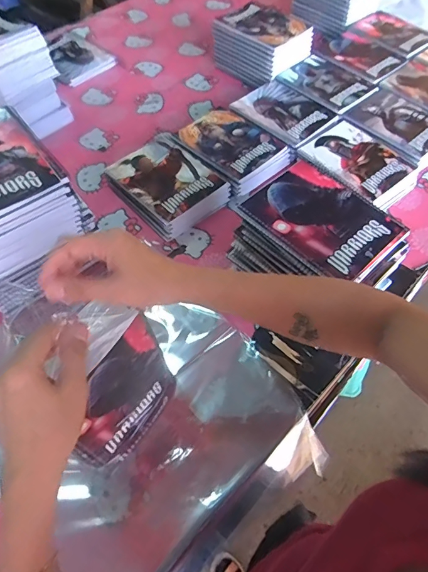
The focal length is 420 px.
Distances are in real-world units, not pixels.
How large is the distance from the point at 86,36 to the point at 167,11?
0.304 meters

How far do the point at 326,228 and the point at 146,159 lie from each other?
44.0cm

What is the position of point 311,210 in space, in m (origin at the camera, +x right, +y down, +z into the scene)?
(0.148, -0.114, 0.620)

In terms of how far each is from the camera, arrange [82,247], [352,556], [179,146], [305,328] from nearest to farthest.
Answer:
1. [352,556]
2. [82,247]
3. [305,328]
4. [179,146]

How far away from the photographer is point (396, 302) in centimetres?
42.4

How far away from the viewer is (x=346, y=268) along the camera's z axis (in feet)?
1.835

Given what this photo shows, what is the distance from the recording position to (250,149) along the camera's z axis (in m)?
0.884

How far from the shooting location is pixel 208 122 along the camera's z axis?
0.934 m

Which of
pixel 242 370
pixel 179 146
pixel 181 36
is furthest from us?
pixel 181 36

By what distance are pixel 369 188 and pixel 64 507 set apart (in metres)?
0.732

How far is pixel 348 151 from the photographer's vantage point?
87.5 cm

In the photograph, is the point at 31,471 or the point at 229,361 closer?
the point at 31,471

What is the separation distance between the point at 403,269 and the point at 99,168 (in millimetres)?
667

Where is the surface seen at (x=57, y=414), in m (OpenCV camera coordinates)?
(-0.127, 0.105, 0.361)

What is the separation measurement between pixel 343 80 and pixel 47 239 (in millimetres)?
818

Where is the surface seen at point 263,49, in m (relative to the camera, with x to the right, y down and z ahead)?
(0.122, -0.574, 0.997)

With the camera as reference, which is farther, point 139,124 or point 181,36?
point 181,36

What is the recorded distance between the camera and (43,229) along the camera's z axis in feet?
2.078

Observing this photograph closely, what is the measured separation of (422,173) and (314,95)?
1.040 feet

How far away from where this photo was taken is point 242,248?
674mm

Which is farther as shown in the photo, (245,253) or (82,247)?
(245,253)

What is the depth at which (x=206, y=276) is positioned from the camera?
416 mm

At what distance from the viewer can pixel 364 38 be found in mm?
1137
